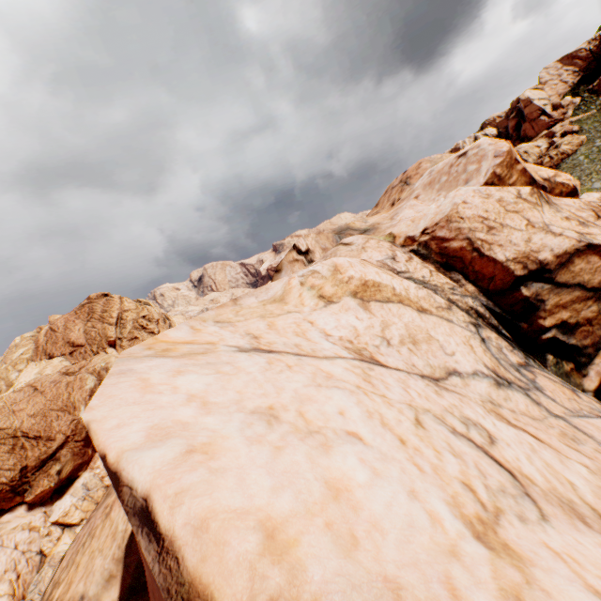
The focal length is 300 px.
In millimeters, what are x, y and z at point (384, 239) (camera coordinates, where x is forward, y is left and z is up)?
(14539, -4066, 2931)

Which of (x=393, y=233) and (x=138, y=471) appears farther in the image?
(x=393, y=233)

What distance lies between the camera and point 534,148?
60812 mm

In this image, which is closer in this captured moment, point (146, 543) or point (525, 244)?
point (146, 543)

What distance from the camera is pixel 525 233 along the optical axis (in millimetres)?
11695

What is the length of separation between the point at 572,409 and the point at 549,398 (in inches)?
23.6

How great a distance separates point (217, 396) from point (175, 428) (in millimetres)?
712

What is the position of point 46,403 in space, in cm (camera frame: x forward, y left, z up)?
(4341, 3669, -1485)

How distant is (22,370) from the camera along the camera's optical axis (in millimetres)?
52906

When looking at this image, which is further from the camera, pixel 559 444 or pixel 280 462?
pixel 559 444

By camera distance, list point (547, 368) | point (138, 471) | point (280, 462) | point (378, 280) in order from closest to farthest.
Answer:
1. point (138, 471)
2. point (280, 462)
3. point (378, 280)
4. point (547, 368)

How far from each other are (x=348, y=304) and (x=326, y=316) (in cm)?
108

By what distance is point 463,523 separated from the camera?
2.94 metres

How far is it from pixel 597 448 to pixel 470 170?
1420 centimetres

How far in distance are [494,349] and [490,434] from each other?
587 centimetres

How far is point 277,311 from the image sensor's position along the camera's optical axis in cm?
774

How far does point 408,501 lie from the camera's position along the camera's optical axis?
9.51 ft

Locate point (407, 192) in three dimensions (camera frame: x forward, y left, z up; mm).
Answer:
(21766, -7720, 7856)

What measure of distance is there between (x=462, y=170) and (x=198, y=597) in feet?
65.0

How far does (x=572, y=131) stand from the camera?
2194 inches

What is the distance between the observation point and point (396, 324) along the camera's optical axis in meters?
8.56

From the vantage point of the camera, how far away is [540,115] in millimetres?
63062

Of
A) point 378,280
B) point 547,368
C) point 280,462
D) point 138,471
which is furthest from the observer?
point 547,368
